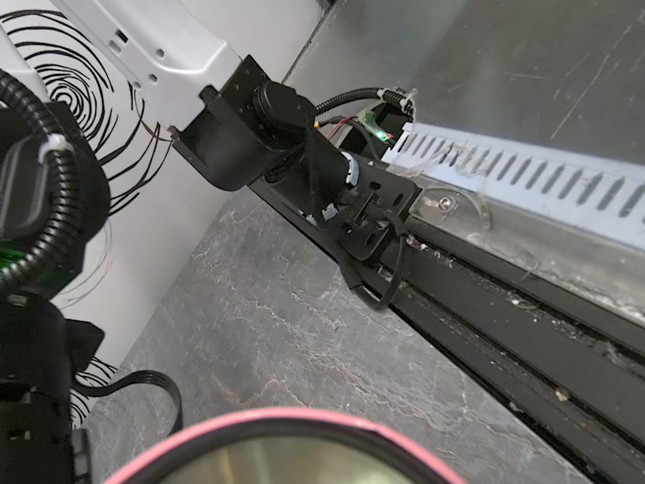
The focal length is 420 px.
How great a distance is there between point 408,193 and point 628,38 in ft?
0.50

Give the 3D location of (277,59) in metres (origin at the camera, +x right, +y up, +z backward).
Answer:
(-0.072, 0.261, -0.658)

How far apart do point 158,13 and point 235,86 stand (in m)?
0.06

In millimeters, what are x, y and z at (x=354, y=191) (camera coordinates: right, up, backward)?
(26, 41, -383)

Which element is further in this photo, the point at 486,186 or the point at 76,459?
the point at 486,186

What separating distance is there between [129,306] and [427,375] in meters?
0.56

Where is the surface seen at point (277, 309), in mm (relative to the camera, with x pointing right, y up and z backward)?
(-45, -62, -402)

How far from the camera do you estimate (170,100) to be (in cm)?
29.1

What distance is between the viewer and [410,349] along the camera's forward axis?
0.916ft

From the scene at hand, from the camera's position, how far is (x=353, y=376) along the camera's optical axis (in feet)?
0.98

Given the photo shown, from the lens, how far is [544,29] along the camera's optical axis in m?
0.33

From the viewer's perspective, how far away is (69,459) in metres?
0.14

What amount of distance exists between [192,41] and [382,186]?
0.18 metres

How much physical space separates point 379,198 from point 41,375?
0.27 m

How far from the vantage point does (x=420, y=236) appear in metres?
0.32

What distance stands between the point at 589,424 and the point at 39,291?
0.25 m

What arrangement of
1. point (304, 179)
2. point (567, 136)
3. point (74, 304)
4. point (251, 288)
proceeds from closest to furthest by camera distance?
point (567, 136)
point (304, 179)
point (251, 288)
point (74, 304)

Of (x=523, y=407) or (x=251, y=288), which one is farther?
(x=251, y=288)

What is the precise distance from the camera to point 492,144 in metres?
0.31

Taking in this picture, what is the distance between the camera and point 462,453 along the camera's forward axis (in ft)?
0.74

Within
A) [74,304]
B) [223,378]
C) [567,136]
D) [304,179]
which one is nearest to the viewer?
[567,136]

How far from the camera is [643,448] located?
7.18 inches

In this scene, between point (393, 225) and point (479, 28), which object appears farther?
point (479, 28)
